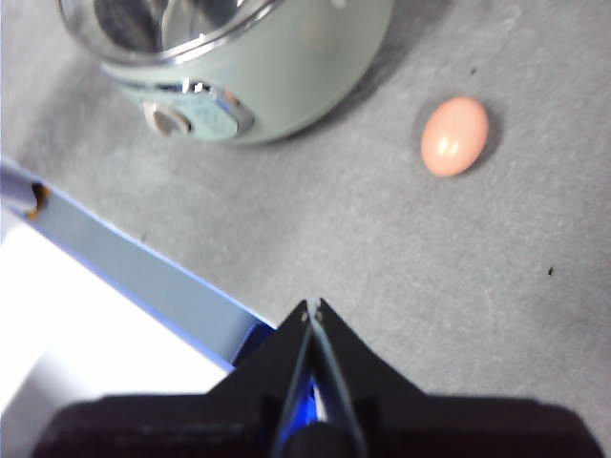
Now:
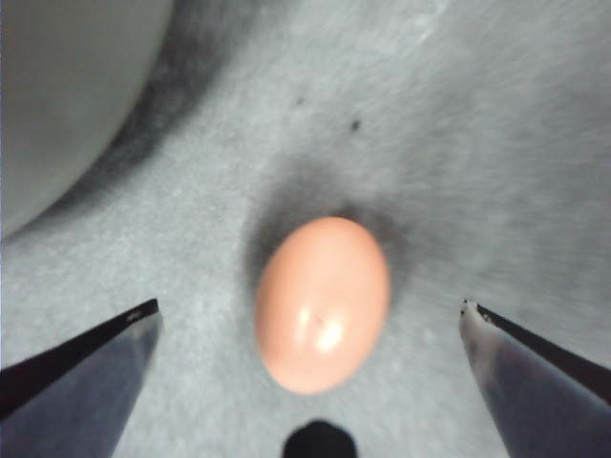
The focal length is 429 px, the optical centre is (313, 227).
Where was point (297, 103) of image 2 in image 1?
[443, 64]
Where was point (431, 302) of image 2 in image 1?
[514, 147]
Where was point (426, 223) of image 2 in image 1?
[511, 110]
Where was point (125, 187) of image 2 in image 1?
[357, 110]
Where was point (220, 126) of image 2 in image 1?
[404, 78]
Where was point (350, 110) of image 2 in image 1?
[471, 64]
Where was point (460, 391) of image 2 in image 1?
[530, 189]
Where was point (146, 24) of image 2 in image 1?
[382, 27]
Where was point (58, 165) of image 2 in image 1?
[343, 82]
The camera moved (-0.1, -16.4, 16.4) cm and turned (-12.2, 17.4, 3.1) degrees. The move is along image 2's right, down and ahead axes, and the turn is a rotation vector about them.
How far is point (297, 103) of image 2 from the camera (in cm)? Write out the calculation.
In image 1: (443, 64)
Lens distortion: small
Without the rotation = (443, 64) rotated by (12.2, -17.4, -3.1) degrees = (303, -46)
Disparity in y = -46 - 103 = -149 px
Pixels from centre = -46 - 227 = -273 px
Depth = (focal length × move down - pixels from centre × move ahead) / disparity = (429 × (-16.4) - (-273) × 16.4) / (-149) = (-7035.6 - (-4477.2)) / (-149) = -2558.4 / (-149) = 17.2 cm
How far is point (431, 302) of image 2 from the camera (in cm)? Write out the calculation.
In image 1: (514, 147)
Lens distortion: small
Without the rotation = (514, 147) rotated by (12.2, -17.4, -3.1) degrees = (372, 51)
Disparity in y = 51 - 302 = -251 px
Pixels from centre = 51 - 227 = -176 px
Depth = (focal length × move down - pixels from centre × move ahead) / disparity = (429 × (-16.4) - (-176) × 16.4) / (-251) = (-7035.6 - (-2886.4)) / (-251) = -4149.2 / (-251) = 16.5 cm
